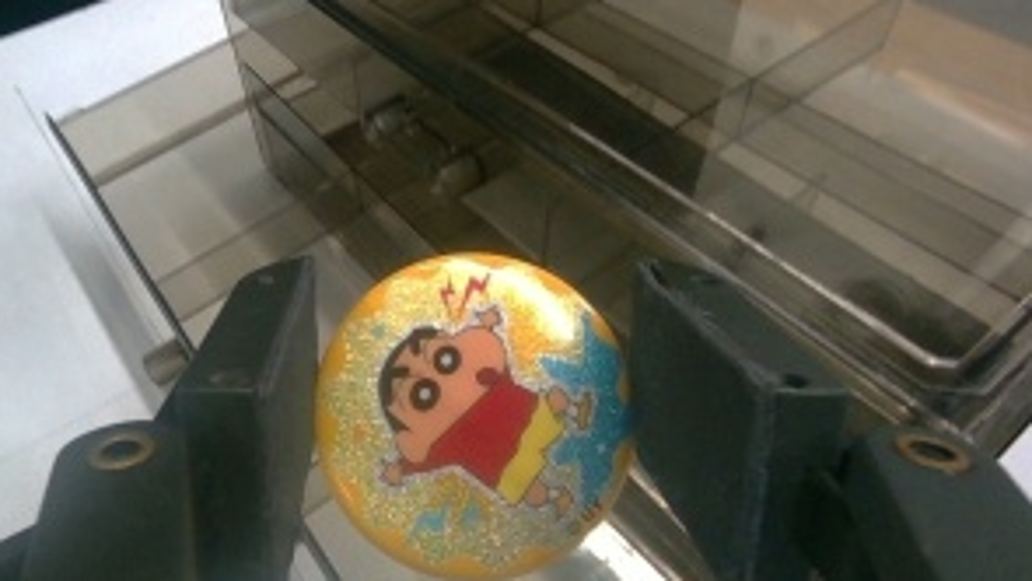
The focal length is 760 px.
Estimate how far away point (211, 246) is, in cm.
27.9
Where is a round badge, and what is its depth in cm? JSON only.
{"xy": [474, 425], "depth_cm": 8.5}
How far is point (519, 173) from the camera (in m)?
0.15
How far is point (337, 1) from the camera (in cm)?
18.6
